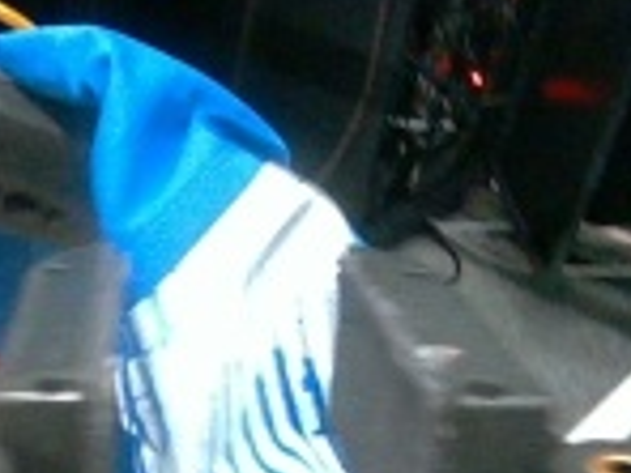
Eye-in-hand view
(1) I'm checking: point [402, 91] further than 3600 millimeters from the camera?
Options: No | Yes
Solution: No
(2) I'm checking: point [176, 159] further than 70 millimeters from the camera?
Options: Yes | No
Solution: Yes
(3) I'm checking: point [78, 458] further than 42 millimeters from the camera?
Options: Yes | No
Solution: Yes
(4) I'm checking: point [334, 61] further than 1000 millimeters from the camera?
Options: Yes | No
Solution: Yes
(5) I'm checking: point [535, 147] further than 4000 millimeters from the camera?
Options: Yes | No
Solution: No
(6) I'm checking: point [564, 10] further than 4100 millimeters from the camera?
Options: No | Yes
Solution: No
